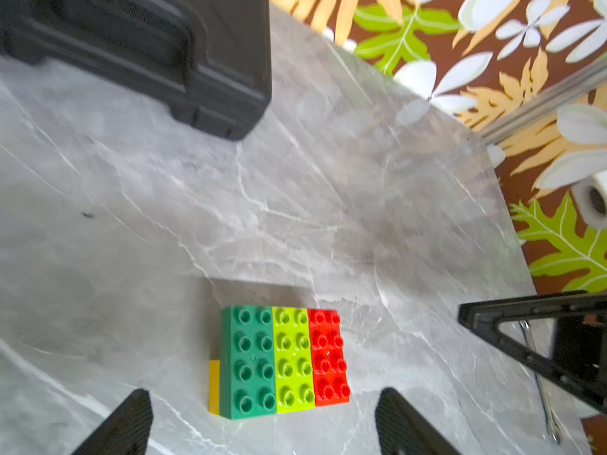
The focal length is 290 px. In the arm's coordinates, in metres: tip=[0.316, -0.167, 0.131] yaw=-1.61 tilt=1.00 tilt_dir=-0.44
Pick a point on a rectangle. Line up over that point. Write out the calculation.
Rectangle: pixel (283, 360)
Spot straight below the gripper: (168, 393)
Error right in the image ≈ 0.065 m
Error up in the image ≈ 0.019 m
Image right, in the arm's axes = (cos(yaw), sin(yaw)) = (cos(-1.61), sin(-1.61)) = (-0.039, -0.999)
Image up, in the arm's axes = (-sin(yaw), cos(yaw)) = (0.999, -0.039)
Move = error right × image right + error up × image up = 0.065 × (-0.039, -0.999) + 0.019 × (0.999, -0.039) = (0.016, -0.066) m
Target = tip + move = (0.316, -0.167) + (0.016, -0.066) = (0.332, -0.233) m
Length of the move = √(0.016² + (-0.066)²) = 0.068 m
Lined up already (within 0.02 m)? 0.068 ≥ 0.02, so no
